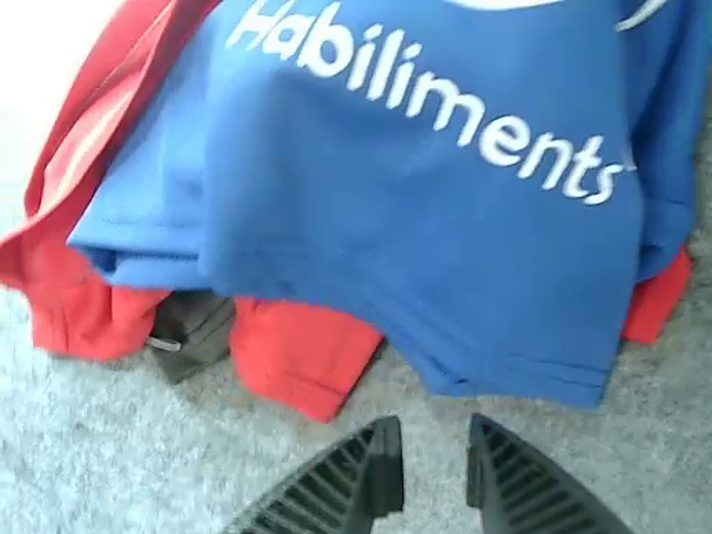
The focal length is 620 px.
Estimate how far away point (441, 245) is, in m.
0.201
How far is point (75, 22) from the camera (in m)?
0.322
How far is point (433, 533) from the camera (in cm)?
27.7
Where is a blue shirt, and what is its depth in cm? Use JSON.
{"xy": [413, 205], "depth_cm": 19.6}
